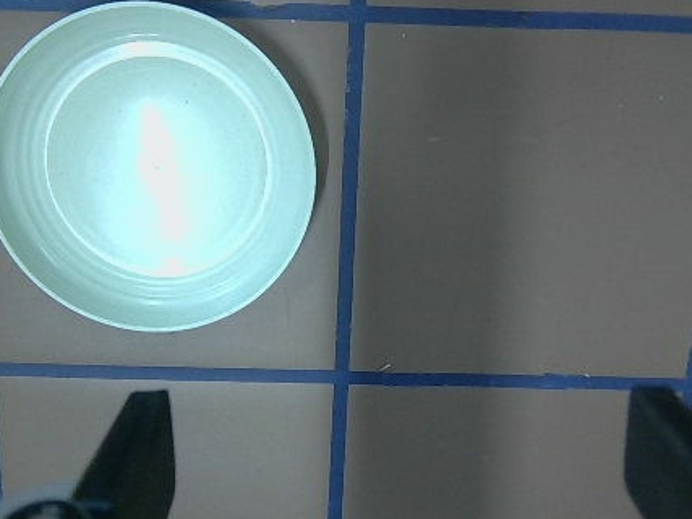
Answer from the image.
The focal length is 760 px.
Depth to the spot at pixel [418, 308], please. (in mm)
approx. 500 mm
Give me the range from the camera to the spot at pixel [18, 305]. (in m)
approx. 0.49 m
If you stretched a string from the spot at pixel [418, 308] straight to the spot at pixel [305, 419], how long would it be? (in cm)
approx. 11 cm
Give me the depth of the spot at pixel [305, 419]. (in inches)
approx. 21 in
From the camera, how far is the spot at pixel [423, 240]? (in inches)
approx. 19 in
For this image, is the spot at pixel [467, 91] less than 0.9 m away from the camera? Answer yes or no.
yes
